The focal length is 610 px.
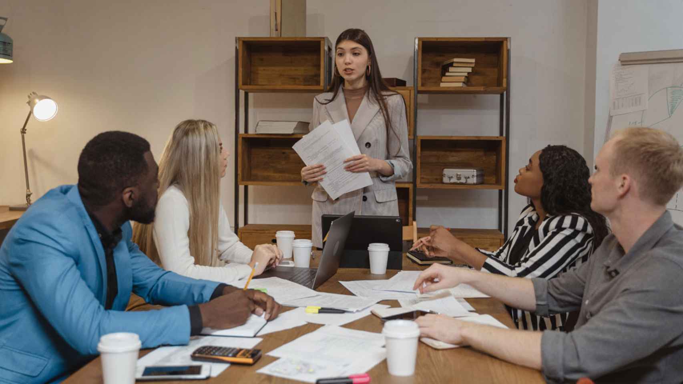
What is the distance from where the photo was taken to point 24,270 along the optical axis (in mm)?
1311

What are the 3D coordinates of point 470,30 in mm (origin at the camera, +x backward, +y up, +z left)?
(-4355, 1158, -926)

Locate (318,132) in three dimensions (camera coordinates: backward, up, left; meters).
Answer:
(-2.87, 0.28, 0.11)

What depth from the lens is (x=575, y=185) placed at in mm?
2100

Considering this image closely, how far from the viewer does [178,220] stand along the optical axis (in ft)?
6.55

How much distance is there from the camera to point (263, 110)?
4496 millimetres

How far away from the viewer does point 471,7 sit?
171 inches

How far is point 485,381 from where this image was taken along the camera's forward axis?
1140mm

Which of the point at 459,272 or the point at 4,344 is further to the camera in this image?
the point at 459,272

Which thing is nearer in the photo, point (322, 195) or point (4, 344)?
point (4, 344)

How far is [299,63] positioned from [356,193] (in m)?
1.72

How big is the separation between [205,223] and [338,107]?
1.20 m

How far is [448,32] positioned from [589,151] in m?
1.29

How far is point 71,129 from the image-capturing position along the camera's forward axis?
465 cm

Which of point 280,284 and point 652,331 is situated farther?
point 280,284

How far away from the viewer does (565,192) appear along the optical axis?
2107 millimetres

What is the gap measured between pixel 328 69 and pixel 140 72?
1466 mm

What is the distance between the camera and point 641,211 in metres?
1.35

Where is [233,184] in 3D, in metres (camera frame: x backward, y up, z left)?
(-4.60, 0.06, 0.82)

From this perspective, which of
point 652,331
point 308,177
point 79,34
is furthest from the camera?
point 79,34

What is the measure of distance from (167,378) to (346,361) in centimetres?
34

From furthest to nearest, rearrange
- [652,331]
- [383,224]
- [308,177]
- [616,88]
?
[616,88]
[308,177]
[383,224]
[652,331]

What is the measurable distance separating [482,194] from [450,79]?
90 cm
